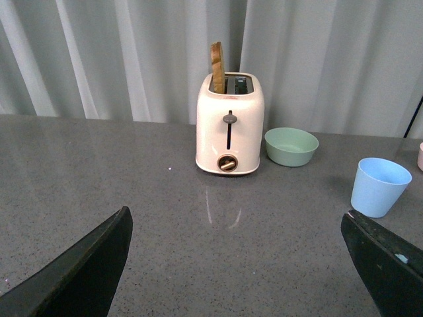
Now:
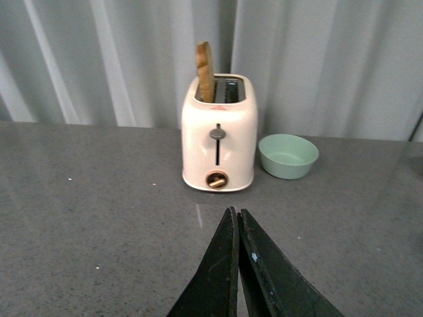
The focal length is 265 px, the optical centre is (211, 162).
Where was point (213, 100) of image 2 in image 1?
[225, 93]
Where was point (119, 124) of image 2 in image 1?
[135, 119]
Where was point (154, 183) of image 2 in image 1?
[169, 168]
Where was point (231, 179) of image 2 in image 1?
[240, 162]
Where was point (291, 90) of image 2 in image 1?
[294, 89]
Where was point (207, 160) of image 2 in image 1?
[219, 144]
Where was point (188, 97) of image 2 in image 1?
[202, 89]
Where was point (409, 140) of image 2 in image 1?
[404, 136]
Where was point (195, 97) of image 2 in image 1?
[209, 89]
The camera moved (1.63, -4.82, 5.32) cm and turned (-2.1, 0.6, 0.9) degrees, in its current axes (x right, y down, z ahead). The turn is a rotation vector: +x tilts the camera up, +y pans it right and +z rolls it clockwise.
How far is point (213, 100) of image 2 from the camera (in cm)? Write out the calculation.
Match in image 1: (225, 93)
Lens distortion: small
With the camera's turn undone = (225, 93) rotated by (2.1, -0.6, -0.9) degrees = (221, 82)
Disparity in y = 82 - 100 = -18 px
Pixels from centre = 82 - 162 = -80 px
Depth = (focal length * move down - pixels from centre * move ahead) / disparity = (265 * (-4.82) - (-80) * 5.32) / (-18) = (-1277.3 - (-425.6)) / (-18) = -851.7 / (-18) = 47.3 cm
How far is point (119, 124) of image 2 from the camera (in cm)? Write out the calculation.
Match in image 1: (135, 119)
Lens distortion: small
With the camera's turn undone = (135, 119) rotated by (2.1, -0.6, -0.9) degrees = (131, 110)
Disparity in y = 110 - 124 = -14 px
Pixels from centre = 110 - 162 = -52 px
Depth = (focal length * move down - pixels from centre * move ahead) / disparity = (265 * (-4.82) - (-52) * 5.32) / (-14) = (-1277.3 - (-276.64)) / (-14) = -1000.66 / (-14) = 71.5 cm
